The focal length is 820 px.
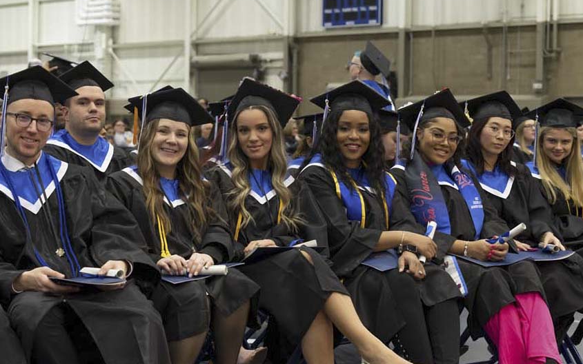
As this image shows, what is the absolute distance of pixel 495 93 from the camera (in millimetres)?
4650

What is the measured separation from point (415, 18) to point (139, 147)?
430 inches

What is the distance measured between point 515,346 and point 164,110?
1971mm

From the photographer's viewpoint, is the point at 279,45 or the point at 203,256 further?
the point at 279,45

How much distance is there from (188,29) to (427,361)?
1313cm

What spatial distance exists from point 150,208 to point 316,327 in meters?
0.91

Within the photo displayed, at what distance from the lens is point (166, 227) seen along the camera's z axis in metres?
3.72

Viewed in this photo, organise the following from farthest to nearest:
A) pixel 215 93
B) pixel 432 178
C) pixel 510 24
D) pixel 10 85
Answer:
pixel 215 93 → pixel 510 24 → pixel 432 178 → pixel 10 85

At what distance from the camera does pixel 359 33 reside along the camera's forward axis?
14.4m

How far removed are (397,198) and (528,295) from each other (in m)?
0.83

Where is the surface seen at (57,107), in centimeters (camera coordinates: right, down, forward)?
(-144, -46, 507)

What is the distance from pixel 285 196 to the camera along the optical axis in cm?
409

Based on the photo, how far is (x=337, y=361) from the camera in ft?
16.1

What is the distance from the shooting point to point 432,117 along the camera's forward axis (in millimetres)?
4406

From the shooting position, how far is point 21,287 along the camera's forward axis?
10.1ft

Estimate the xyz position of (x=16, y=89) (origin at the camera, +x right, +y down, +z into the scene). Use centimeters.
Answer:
(-115, -39, 344)

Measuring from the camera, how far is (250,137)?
4135mm

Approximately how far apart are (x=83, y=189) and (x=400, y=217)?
1613 millimetres

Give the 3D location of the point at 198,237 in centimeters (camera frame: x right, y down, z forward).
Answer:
(-43, 26, 379)

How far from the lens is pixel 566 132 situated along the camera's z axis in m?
4.87

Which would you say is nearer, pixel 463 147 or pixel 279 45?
pixel 463 147

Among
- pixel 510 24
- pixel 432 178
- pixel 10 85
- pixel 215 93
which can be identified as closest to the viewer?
pixel 10 85

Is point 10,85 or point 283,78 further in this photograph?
point 283,78
